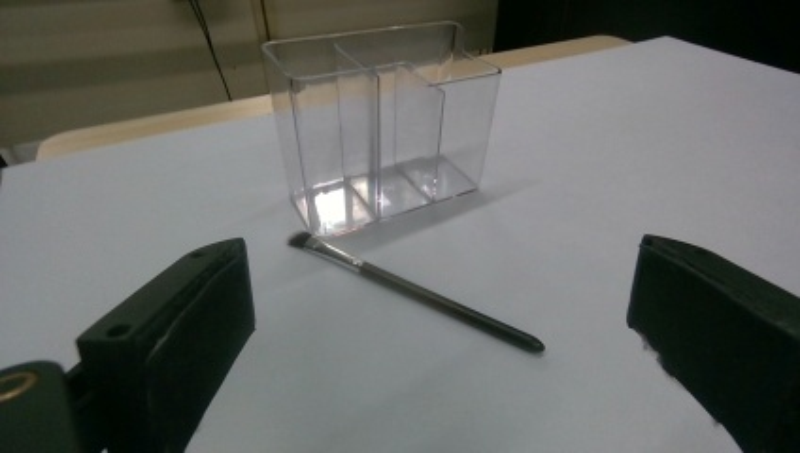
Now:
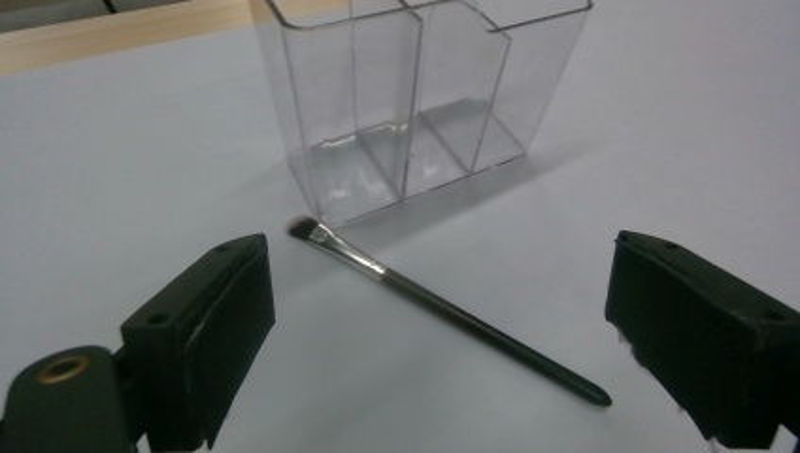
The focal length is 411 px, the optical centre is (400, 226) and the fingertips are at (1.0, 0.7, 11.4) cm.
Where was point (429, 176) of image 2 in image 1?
[399, 203]
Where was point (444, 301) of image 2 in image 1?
[414, 285]
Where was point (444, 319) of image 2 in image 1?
[416, 300]
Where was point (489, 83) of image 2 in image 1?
[435, 127]
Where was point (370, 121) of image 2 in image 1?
[352, 160]
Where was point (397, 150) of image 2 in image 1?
[372, 181]
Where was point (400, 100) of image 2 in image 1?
[371, 142]
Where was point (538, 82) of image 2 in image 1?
[474, 128]
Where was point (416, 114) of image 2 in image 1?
[383, 153]
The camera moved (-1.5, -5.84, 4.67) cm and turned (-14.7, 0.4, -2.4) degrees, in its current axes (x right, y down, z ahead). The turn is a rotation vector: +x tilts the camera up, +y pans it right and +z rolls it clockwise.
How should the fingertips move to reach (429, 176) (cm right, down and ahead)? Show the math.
Match in image 1: (399, 203)
Lens distortion: small
Without the rotation = (399, 203) rotated by (14.7, -0.4, 2.4) degrees = (399, 93)
Parallax in y = 93 - 176 = -83 px
Pixels from centre = 93 - 226 = -133 px
Depth = (focal length * move down - pixels from centre * move ahead) / parallax = (411 * (-5.84) - (-133) * 4.67) / (-83) = (-2400.24 - (-621.11)) / (-83) = -1779.13 / (-83) = 21.4 cm
Right of the camera = (x - centre x) * depth / focal length = (429 - 400) * 21.4 / 411 = 1.5 cm
Down from the camera = (y - centre y) * depth / focal length = (176 - 226) * 21.4 / 411 = -2.6 cm
From the fingertips = (right, down, depth) - fingertips = (1.5, -2.6, 21.4) - (1.0, 0.7, 11.4) = (0.5, -3.3, 10.0) cm
Would the fingertips close on that exact spot? no
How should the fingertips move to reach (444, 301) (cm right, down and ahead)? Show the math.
Match in image 1: (414, 285)
Lens distortion: small
Without the rotation = (414, 285) rotated by (14.7, -0.4, 2.4) degrees = (411, 179)
Parallax in y = 179 - 301 = -122 px
Pixels from centre = 179 - 226 = -47 px
Depth = (focal length * move down - pixels from centre * move ahead) / parallax = (411 * (-5.84) - (-47) * 4.67) / (-122) = (-2400.24 - (-219.49)) / (-122) = -2180.75 / (-122) = 17.9 cm
Right of the camera = (x - centre x) * depth / focal length = (444 - 400) * 17.9 / 411 = 1.9 cm
Down from the camera = (y - centre y) * depth / focal length = (301 - 226) * 17.9 / 411 = 3.3 cm
From the fingertips = (right, down, depth) - fingertips = (1.9, 3.3, 17.9) - (1.0, 0.7, 11.4) = (0.9, 2.6, 6.5) cm
Would the fingertips close on that exact spot? no
